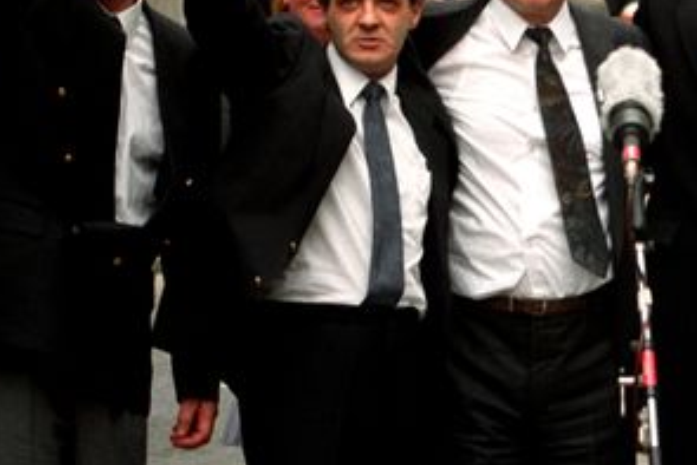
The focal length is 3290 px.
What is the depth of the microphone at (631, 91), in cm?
711.3
